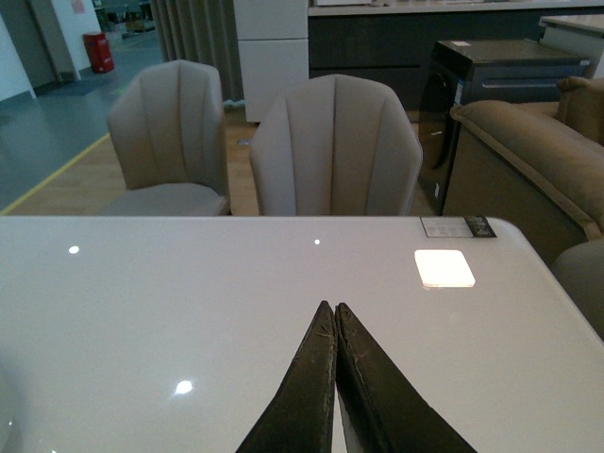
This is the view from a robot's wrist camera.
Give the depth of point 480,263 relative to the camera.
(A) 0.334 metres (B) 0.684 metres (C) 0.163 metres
(B)
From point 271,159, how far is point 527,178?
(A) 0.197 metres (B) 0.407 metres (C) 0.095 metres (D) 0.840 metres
(D)
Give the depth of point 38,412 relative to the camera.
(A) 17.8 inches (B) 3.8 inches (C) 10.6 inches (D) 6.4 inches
(A)
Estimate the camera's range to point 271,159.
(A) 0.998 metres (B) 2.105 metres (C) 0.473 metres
(A)
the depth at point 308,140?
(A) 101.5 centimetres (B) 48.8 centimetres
(A)
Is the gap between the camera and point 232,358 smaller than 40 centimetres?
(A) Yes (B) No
(B)
